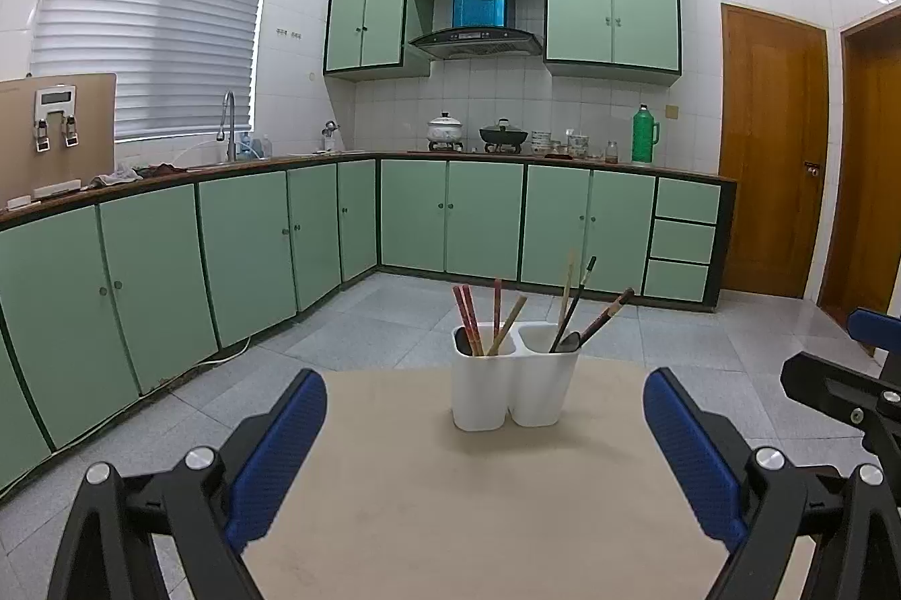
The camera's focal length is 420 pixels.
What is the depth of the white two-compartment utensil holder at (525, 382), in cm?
50.5
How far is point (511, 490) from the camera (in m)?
0.397
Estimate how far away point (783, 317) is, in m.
2.115
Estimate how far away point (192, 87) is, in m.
1.570
